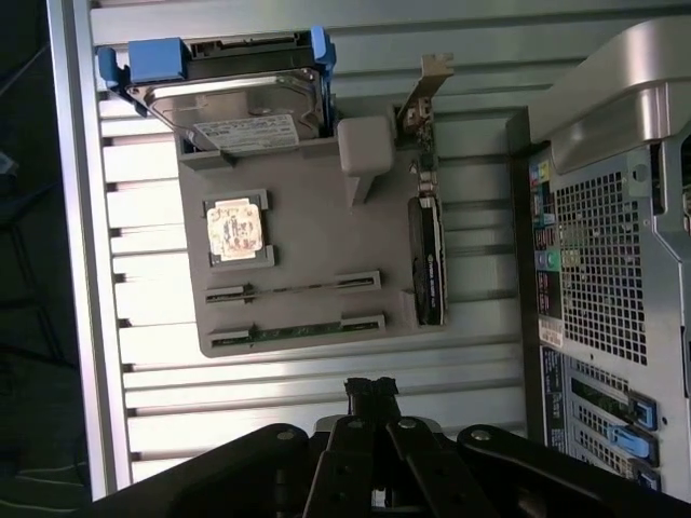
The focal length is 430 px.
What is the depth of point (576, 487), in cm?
8.2
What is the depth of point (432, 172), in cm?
29.0
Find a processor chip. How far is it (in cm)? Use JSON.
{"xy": [233, 221], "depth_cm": 35.0}
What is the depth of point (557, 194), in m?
0.32
